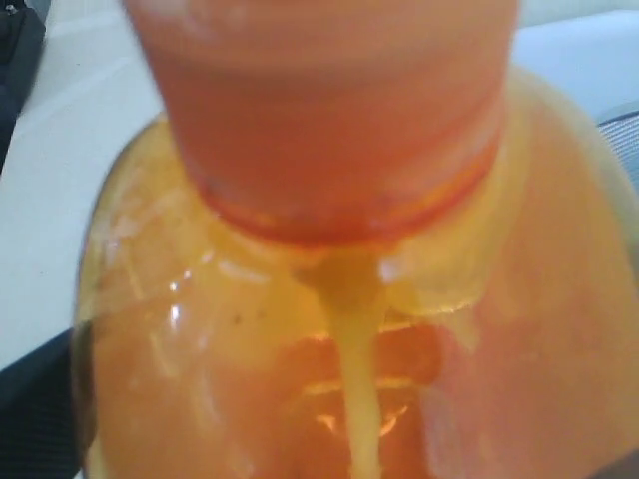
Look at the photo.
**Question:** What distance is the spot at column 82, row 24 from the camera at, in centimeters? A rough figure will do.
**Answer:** Around 51 cm

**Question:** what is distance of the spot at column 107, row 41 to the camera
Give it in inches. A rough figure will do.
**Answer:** Around 19 in

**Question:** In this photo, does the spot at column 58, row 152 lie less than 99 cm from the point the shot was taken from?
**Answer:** Yes

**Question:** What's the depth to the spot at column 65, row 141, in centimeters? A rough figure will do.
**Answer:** Around 41 cm

